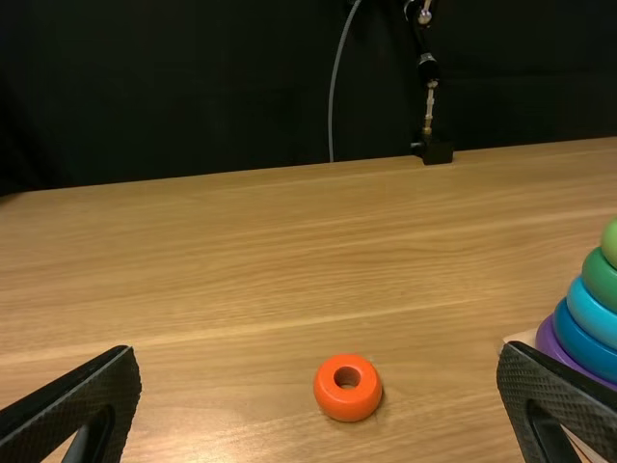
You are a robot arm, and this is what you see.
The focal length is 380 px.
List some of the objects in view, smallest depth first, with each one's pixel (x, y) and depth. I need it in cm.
stacking ring toy: [600, 322], 19.4 cm
stacking ring toy: [596, 358], 19.9 cm
stacking ring toy: [547, 342], 23.0 cm
orange ring: [347, 387], 24.9 cm

